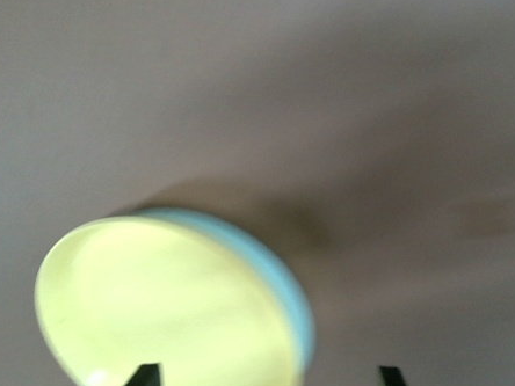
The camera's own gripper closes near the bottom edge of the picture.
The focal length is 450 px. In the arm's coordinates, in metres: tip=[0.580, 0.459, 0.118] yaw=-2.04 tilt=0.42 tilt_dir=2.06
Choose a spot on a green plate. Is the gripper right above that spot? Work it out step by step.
Green plate: at (282, 275)
Going straight down, the gripper lands at: (332, 229)
Gap right in the image ≈ -0.028 m
Gap up in the image ≈ -0.028 m
Image right, in the arm's axes = (cos(yaw), sin(yaw)) = (cos(-2.04), sin(-2.04)) = (-0.452, -0.892)
Image up, in the arm's axes = (-sin(yaw), cos(yaw)) = (0.892, -0.452)
Move = gap right × image right + gap up × image up = -0.028 × (-0.452, -0.892) + (-0.028) × (0.892, -0.452) = (-0.012, 0.038) m
Goal = tip + move = (0.580, 0.459) + (-0.012, 0.038) = (0.568, 0.497) m
Length of the move = √((-0.012)² + 0.038²) = 0.040 m
Lined up (within 0.02 m)? 0.040 ≥ 0.02, so no
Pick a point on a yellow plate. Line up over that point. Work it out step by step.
Yellow plate: at (172, 327)
Going straight down, the gripper lands at: (332, 229)
Gap right in the image ≈ -0.107 m
Gap up in the image ≈ -0.078 m
Image right, in the arm's axes = (cos(yaw), sin(yaw)) = (cos(-2.04), sin(-2.04)) = (-0.452, -0.892)
Image up, in the arm's axes = (-sin(yaw), cos(yaw)) = (0.892, -0.452)
Move = gap right × image right + gap up × image up = -0.107 × (-0.452, -0.892) + (-0.078) × (0.892, -0.452) = (-0.021, 0.131) m
Goal = tip + move = (0.580, 0.459) + (-0.021, 0.131) = (0.559, 0.590) m
Length of the move = √((-0.021)² + 0.131²) = 0.133 m
Lined up before the move (within 0.02 m)? 0.133 ≥ 0.02, so no
